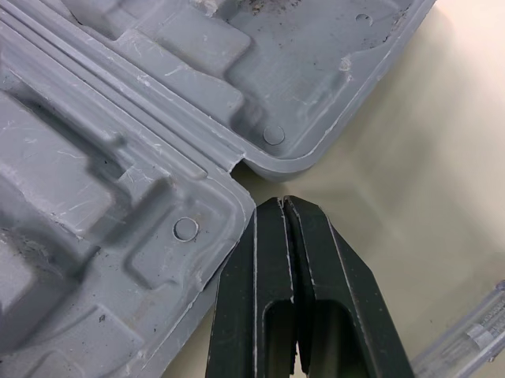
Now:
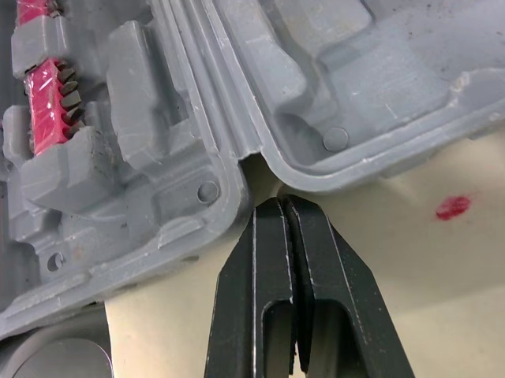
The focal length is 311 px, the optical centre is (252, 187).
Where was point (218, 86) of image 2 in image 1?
moved
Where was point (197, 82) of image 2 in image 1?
moved
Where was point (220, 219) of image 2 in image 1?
moved
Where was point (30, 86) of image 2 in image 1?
out of view
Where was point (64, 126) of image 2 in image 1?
out of view
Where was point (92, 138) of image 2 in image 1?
moved
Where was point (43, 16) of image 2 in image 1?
out of view
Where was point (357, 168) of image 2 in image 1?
moved
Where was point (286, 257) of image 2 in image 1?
on the gripper
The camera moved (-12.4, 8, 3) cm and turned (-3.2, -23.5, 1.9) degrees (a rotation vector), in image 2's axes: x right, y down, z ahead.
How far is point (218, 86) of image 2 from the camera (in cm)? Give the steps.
Match in image 1: it moved, so can't triangulate
Estimated depth ≈ 10.4 cm
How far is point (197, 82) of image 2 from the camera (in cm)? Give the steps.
Match in image 1: it moved, so can't triangulate
Estimated depth ≈ 10.8 cm
